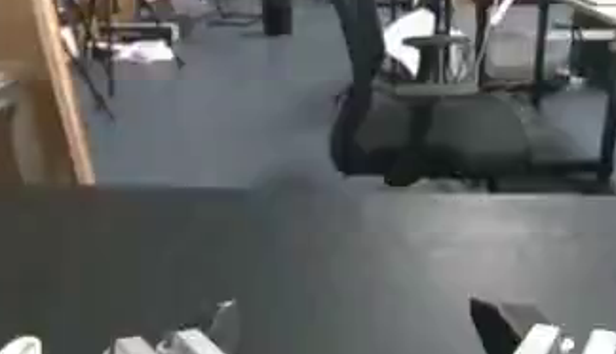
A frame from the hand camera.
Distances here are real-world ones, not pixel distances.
Distance, pixel column 272, row 263 to pixel column 208, row 136? Tell me briefly.
=> It comes to 107.5 in.
Distance, pixel column 65, row 311 to pixel column 502, row 284? Tell me briefly.
=> It comes to 13.1 in.
Distance, pixel column 29, row 65 to pixel column 430, row 120? Tell me briefly.
=> It comes to 36.5 in.
